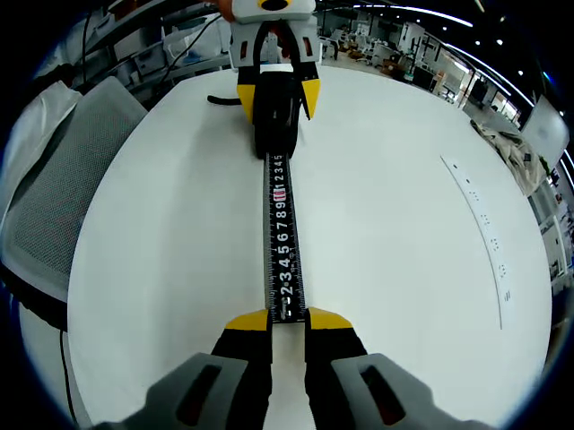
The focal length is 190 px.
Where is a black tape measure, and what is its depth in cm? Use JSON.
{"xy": [285, 293], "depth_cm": 12.1}
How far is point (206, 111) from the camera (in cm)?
26.5
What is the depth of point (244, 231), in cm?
15.6
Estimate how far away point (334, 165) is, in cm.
19.8
